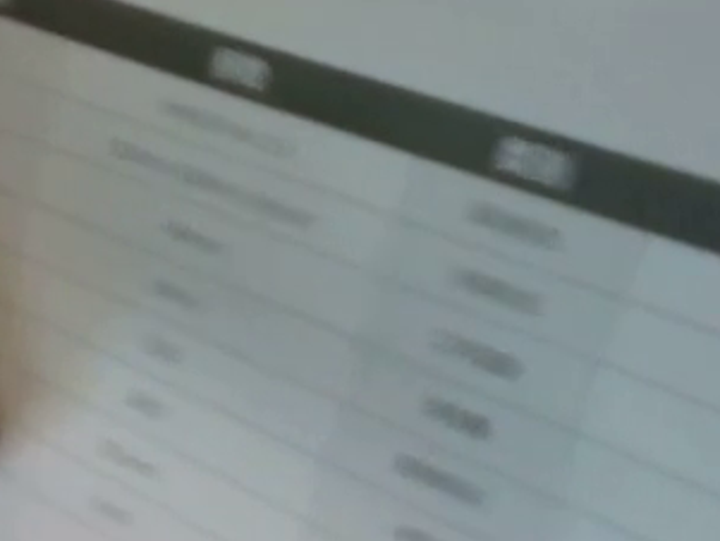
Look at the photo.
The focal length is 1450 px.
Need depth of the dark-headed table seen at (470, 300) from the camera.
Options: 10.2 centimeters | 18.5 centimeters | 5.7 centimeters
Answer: 18.5 centimeters
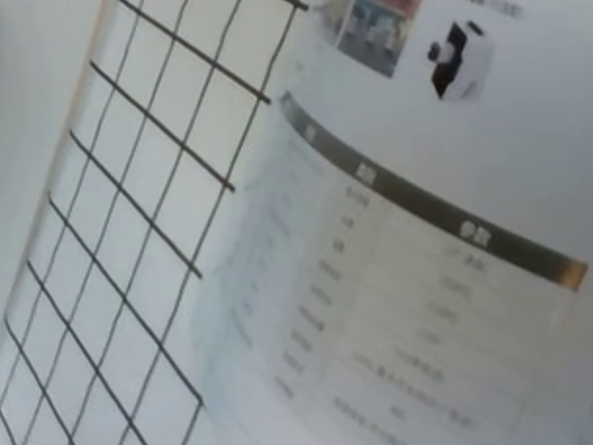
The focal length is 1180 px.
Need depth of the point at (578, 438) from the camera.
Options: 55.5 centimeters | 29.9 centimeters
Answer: 29.9 centimeters
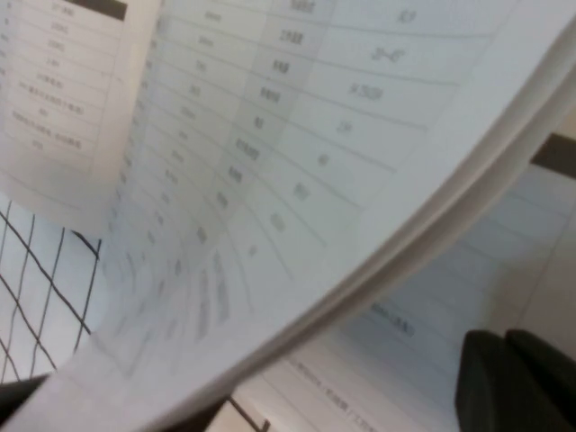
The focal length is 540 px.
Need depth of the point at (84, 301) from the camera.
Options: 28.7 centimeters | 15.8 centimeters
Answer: 28.7 centimeters
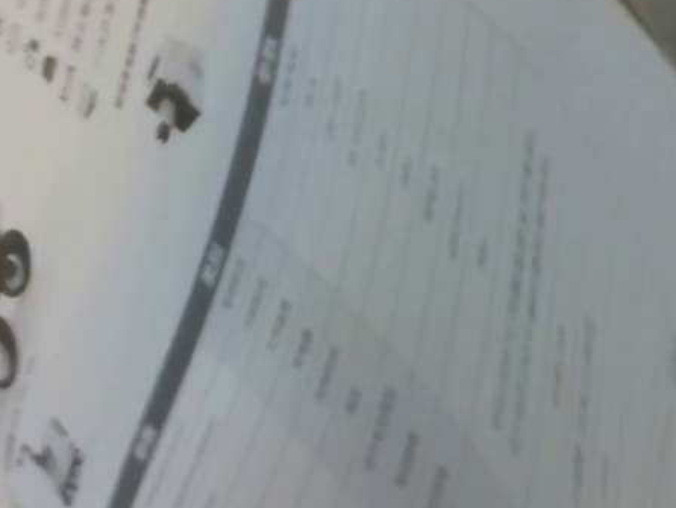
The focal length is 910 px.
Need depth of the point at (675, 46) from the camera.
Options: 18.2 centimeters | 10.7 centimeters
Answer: 18.2 centimeters
